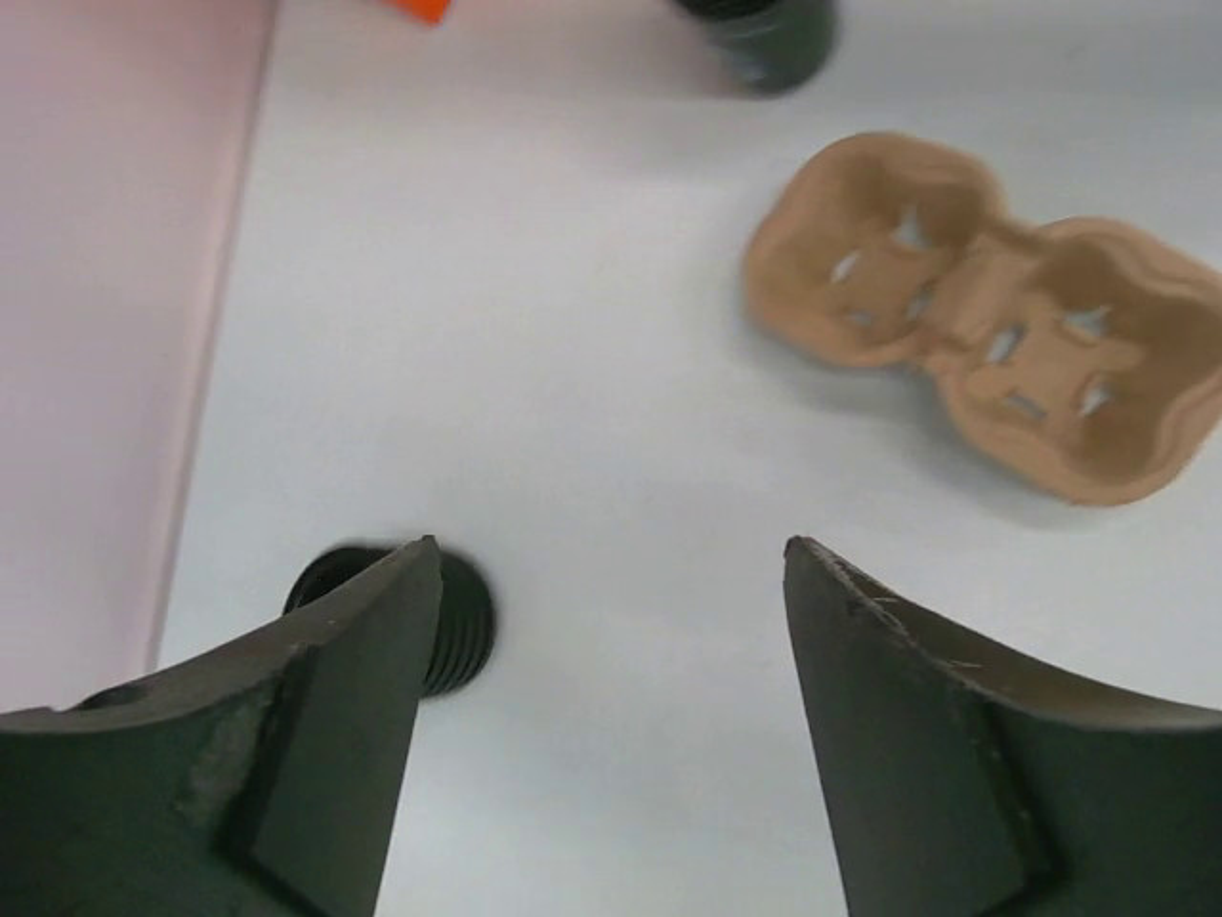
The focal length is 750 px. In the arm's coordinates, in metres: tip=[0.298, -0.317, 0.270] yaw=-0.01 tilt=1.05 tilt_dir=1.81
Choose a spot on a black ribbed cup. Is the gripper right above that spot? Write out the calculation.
Black ribbed cup: at (459, 619)
Where the gripper would land: (810, 550)
Error right in the picture: about -0.184 m
Error up in the picture: about -0.036 m
Picture right, in the arm's axes = (cos(yaw), sin(yaw)) = (cos(-0.01), sin(-0.01)) = (1.000, -0.010)
Picture up, in the arm's axes = (-sin(yaw), cos(yaw)) = (0.010, 1.000)
Move = error right * picture right + error up * picture up = -0.184 * (1.000, -0.010) + (-0.036) * (0.010, 1.000) = (-0.184, -0.034) m
New position = tip + move = (0.298, -0.317) + (-0.184, -0.034) = (0.114, -0.351) m
Length of the move = sqrt((-0.184)^2 + (-0.034)^2) = 0.187 m
Lined up (within 0.02 m)? 0.187 >= 0.02, so no
